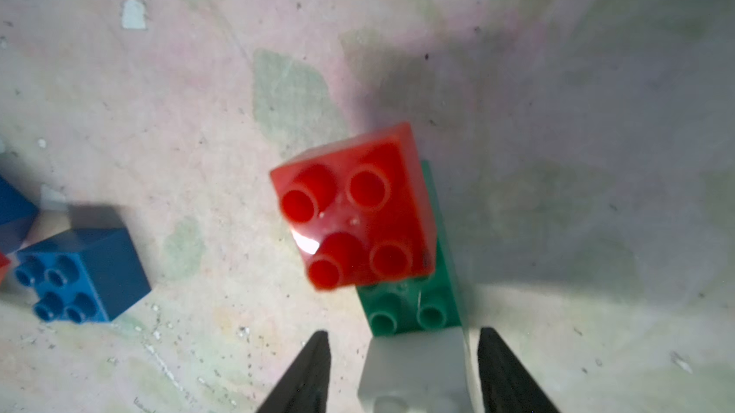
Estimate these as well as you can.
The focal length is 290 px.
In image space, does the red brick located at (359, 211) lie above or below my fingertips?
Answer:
Above.
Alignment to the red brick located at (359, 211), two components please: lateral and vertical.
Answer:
Left: 10 mm; up: 46 mm.
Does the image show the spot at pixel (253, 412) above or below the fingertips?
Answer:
Below.
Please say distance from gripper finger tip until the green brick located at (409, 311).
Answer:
9 mm.
